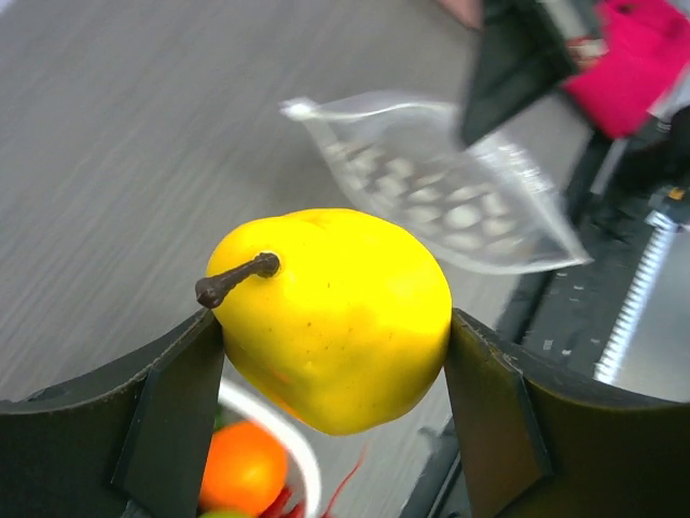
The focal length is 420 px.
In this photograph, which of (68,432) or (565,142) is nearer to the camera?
(68,432)

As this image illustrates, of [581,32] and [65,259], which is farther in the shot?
[65,259]

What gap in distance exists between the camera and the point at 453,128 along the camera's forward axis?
298 millimetres

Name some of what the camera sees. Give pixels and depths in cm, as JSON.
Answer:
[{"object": "pear", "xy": [335, 313], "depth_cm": 10.7}]

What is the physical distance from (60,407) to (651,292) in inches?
26.99

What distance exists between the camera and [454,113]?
29.6cm

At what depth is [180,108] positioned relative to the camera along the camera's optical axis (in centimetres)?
51.1

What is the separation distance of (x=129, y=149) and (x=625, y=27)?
69.3 centimetres

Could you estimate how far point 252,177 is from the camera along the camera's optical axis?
0.510 m

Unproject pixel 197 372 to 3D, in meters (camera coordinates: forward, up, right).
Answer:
(0.112, -0.030, -0.039)

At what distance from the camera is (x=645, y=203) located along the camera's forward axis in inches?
23.02

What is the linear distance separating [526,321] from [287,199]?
0.341 metres

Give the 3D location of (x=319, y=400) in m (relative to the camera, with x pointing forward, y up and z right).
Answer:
(0.115, -0.038, -0.007)

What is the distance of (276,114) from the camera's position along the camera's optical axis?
1.736ft

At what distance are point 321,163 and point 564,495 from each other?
48.9 centimetres

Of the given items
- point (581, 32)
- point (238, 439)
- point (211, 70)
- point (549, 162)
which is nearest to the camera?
point (581, 32)

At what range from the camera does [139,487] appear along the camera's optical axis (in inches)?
3.16

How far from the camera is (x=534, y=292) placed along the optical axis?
21.71 inches
